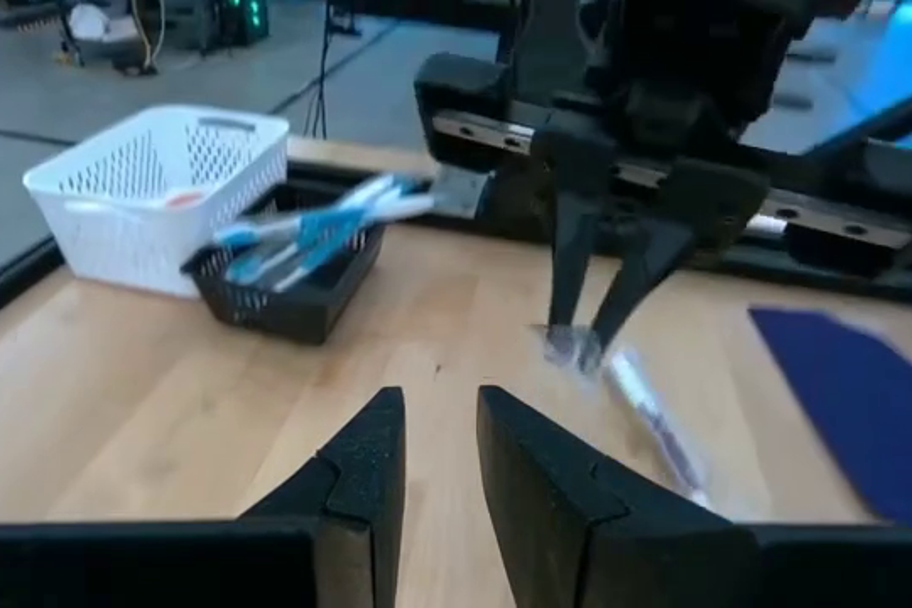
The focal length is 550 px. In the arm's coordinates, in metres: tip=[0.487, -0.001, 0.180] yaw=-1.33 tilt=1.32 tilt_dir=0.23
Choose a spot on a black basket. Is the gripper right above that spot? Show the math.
Black basket: at (298, 314)
Where the gripper would land: below the picture
Gap right in the picture ≈ -0.064 m
Gap up in the picture ≈ 0.223 m
Picture right, in the arm's axes = (cos(yaw), sin(yaw)) = (cos(-1.33), sin(-1.33)) = (0.238, -0.971)
Picture up, in the arm's axes = (-sin(yaw), cos(yaw)) = (0.971, 0.238)
Move = gap right × picture right + gap up × picture up = -0.064 × (0.238, -0.971) + 0.223 × (0.971, 0.238) = (0.201, 0.115) m
Goal = tip + move = (0.487, -0.001) + (0.201, 0.115) = (0.688, 0.114) m
Length of the move = √(0.201² + 0.115²) = 0.232 m
Lined up (within 0.02 m)? 0.232 ≥ 0.02, so no
